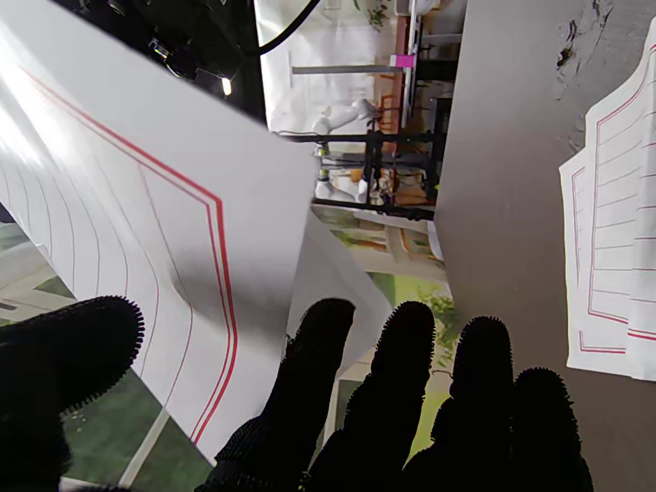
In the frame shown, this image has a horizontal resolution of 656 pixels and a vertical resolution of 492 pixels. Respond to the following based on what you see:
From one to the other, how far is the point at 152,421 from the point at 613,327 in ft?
1.608

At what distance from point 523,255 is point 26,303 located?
78.4 cm

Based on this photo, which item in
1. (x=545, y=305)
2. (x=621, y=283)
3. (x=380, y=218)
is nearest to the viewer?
(x=621, y=283)

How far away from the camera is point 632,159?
247mm

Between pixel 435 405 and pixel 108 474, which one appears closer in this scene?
pixel 108 474

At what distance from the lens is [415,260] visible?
87.6 cm

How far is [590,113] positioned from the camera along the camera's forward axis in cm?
30.2

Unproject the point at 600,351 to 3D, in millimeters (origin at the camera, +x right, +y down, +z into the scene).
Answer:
(195, 76, 262)

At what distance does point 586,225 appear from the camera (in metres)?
0.293

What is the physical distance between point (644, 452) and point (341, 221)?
861 millimetres

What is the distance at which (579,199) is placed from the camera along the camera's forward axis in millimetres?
307

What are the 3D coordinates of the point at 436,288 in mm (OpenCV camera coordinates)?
(227, 89, 780)

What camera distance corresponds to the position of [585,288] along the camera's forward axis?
287 millimetres

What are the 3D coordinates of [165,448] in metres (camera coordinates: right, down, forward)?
(-0.190, 0.237, 0.427)

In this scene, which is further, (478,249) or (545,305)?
(478,249)

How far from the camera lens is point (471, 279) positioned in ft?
1.960

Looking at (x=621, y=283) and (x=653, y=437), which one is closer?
(x=653, y=437)

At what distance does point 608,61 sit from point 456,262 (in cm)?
45.7

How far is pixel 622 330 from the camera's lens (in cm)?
24.1

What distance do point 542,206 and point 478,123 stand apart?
0.295m

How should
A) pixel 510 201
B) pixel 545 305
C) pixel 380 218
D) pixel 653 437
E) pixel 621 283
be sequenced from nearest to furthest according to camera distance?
pixel 653 437, pixel 621 283, pixel 545 305, pixel 510 201, pixel 380 218

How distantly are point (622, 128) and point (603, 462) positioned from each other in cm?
23.1

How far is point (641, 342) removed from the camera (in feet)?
0.651
